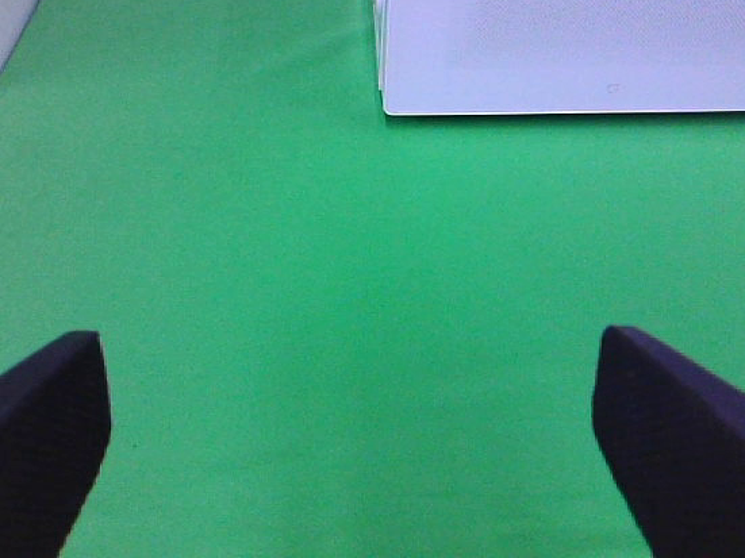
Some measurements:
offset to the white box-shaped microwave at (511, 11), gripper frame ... right 11 cm, up 3 cm, forward 38 cm
